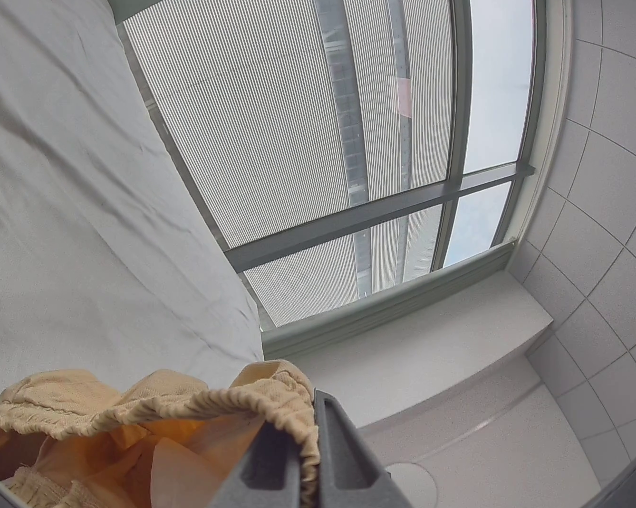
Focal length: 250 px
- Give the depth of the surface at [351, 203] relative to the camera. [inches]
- roughly 62.7 inches
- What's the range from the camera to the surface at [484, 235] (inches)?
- roughly 88.9 inches
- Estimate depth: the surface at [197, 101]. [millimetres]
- roughly 933 millimetres
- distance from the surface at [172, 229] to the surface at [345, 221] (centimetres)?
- roughly 104.2 centimetres
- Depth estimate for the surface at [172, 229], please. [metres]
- roughly 0.743 metres
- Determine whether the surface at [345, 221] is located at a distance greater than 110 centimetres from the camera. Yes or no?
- yes
